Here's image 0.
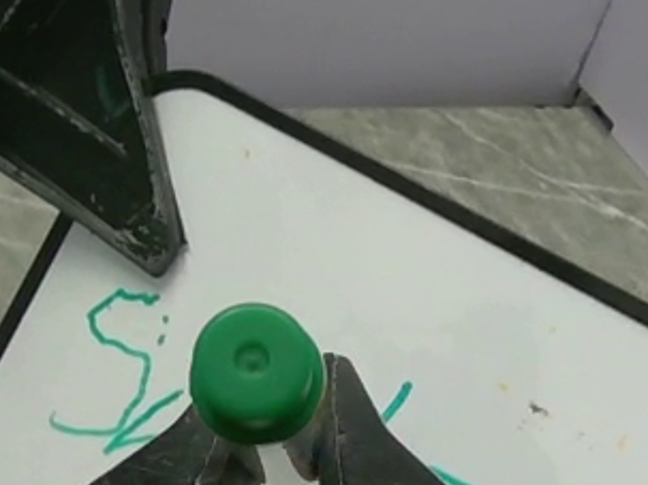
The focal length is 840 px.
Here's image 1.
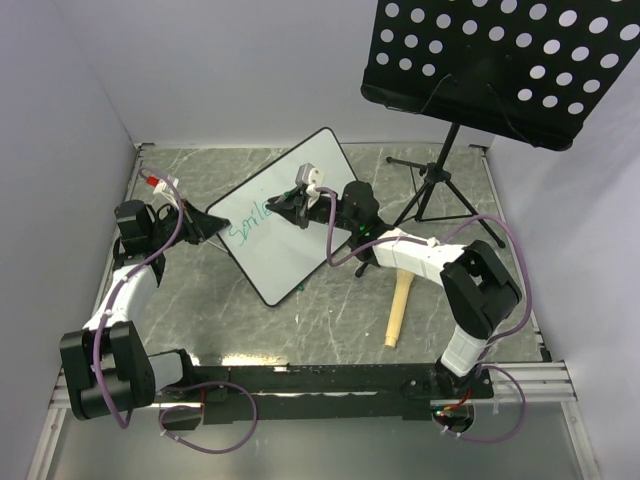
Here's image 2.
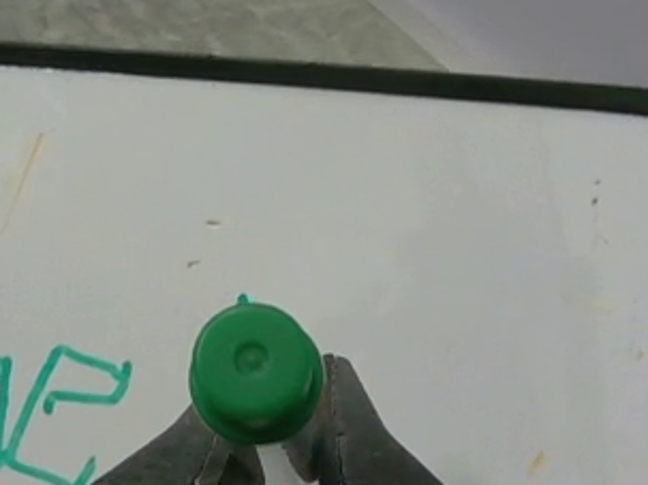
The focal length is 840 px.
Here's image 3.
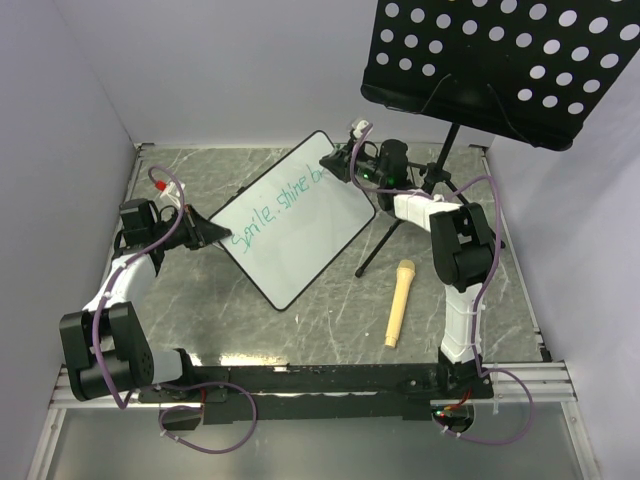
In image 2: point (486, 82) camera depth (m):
0.182
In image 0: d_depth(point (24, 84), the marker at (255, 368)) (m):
0.158
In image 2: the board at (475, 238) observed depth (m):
0.180
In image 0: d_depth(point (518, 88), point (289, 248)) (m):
0.533
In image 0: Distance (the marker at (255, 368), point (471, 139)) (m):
0.615
